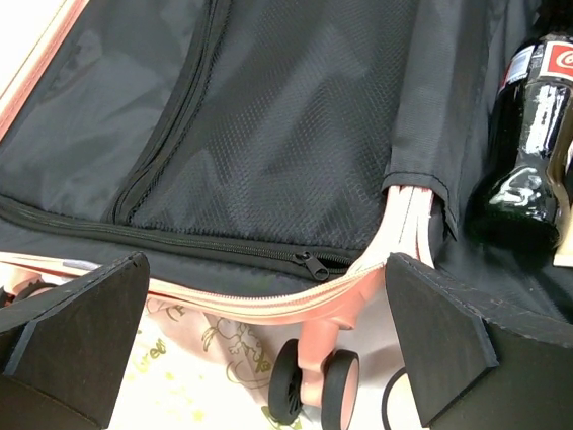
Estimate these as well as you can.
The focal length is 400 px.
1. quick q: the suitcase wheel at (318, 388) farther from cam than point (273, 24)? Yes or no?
No.
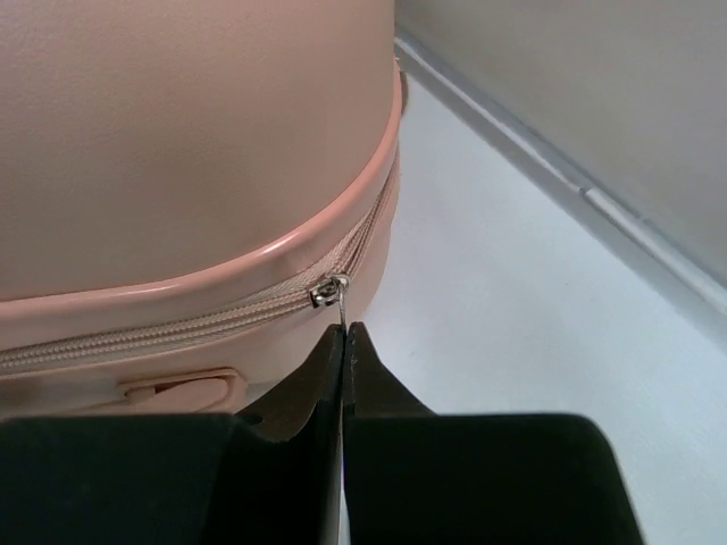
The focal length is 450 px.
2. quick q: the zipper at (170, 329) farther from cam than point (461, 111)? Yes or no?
No.
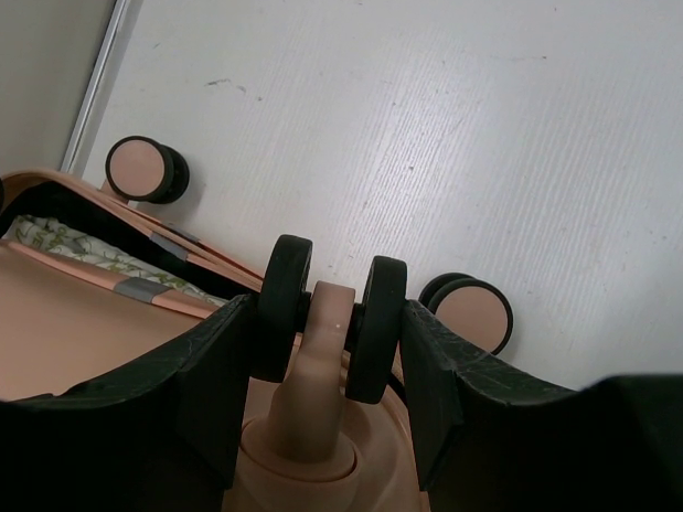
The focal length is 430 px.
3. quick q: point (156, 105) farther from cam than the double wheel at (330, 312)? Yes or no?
Yes.
